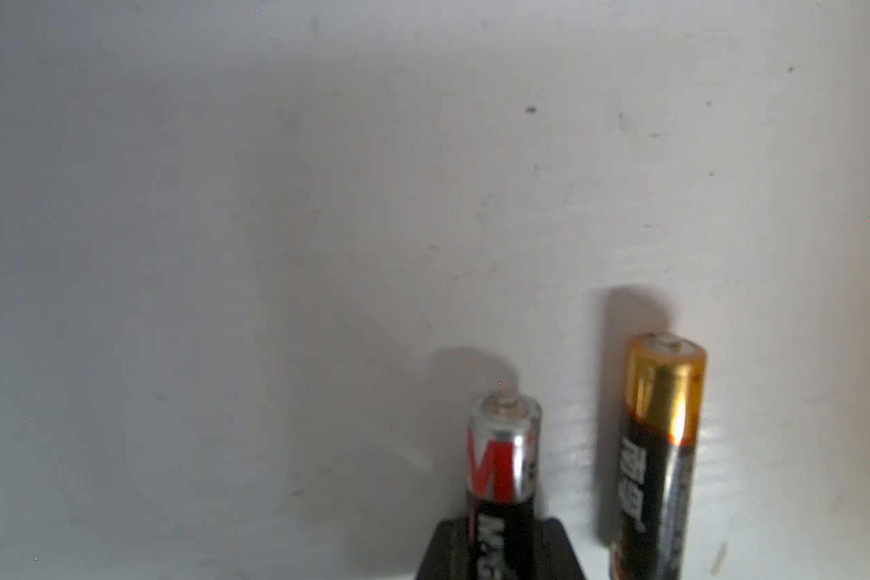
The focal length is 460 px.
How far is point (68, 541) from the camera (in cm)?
8.5
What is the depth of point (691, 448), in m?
0.082
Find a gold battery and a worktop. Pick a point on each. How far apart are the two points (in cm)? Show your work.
Gold battery: pixel (657, 478), depth ≈ 8.3 cm
Worktop: pixel (207, 230), depth ≈ 7.7 cm
Offset in the image plane ≈ 8.7 cm
Depth offset = 8.3 - 7.7 = 0.6 cm
Total distance = √(offset in the image plane² + depth offset²) = √(8.7² + 0.6²) = 8.7 cm
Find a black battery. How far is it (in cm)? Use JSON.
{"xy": [502, 465], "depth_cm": 7.8}
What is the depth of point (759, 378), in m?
0.093
